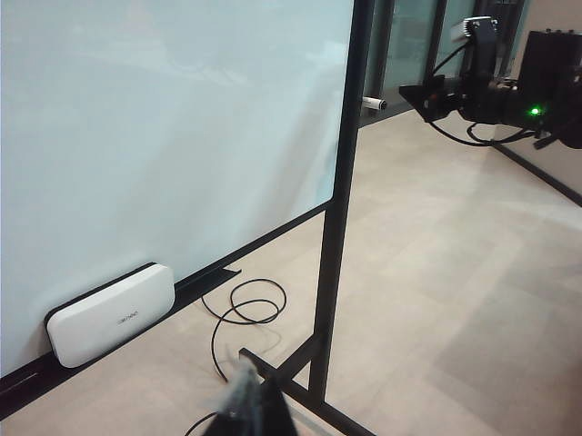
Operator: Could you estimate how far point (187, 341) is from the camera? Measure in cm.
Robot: Close to 133cm.
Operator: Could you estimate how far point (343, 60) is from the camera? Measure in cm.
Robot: Close to 64cm.
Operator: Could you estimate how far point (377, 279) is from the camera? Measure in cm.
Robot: Close to 167cm.
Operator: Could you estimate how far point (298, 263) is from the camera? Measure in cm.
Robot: Close to 174cm.
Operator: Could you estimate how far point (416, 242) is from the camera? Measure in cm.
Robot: Close to 193cm.
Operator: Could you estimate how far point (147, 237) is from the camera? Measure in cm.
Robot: Close to 45cm.
